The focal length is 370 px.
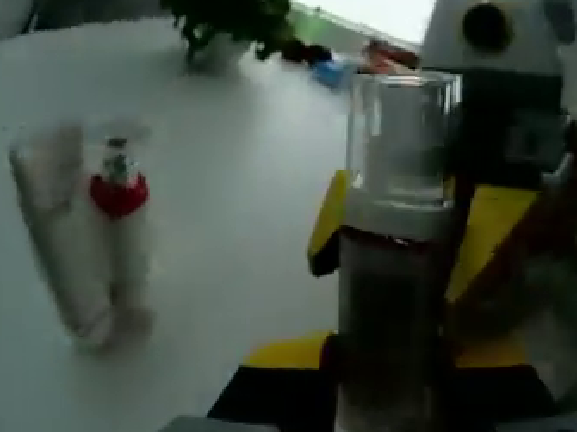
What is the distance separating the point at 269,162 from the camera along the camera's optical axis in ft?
1.987

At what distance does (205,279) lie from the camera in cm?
36.7

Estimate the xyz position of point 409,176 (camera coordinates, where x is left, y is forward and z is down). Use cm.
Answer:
(-2.9, 8.6, -1.0)

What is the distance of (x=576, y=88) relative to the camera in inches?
68.45

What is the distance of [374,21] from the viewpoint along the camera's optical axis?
6.710 feet

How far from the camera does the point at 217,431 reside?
66 mm

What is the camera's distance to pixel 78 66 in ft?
2.368

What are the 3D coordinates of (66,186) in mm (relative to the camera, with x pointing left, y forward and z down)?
(131, 185, -12)

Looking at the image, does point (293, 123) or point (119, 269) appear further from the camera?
point (293, 123)

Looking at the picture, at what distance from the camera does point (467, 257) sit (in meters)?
0.091

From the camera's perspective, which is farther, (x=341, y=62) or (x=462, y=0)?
(x=341, y=62)

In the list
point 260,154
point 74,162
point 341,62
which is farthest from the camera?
point 341,62

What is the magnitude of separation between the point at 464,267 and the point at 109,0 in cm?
339.1

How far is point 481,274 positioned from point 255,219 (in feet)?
1.297

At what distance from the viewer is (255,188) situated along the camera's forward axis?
1.740ft

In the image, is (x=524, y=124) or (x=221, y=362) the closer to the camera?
(x=524, y=124)

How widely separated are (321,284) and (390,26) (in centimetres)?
214.6

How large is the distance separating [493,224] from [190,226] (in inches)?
14.75

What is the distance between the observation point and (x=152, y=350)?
0.284 metres

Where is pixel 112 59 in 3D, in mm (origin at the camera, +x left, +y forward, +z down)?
(482, 818, -380)

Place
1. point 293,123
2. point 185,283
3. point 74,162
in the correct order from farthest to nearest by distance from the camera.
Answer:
point 293,123, point 185,283, point 74,162

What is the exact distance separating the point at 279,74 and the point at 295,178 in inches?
25.22

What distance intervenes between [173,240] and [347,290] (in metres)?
0.334
